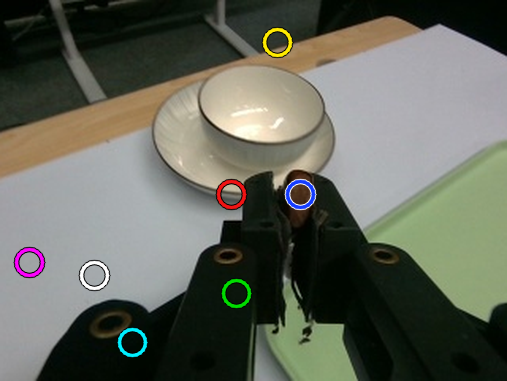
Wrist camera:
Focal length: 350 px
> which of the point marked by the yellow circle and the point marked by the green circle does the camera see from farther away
The point marked by the yellow circle.
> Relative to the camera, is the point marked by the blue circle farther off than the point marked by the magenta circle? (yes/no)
No.
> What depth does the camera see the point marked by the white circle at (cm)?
26.8 centimeters.
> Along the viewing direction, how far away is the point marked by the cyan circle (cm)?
5.4 centimeters.
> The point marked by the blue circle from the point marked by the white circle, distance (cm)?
23.2 centimeters.
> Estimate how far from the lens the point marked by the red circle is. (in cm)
29.0 centimeters.
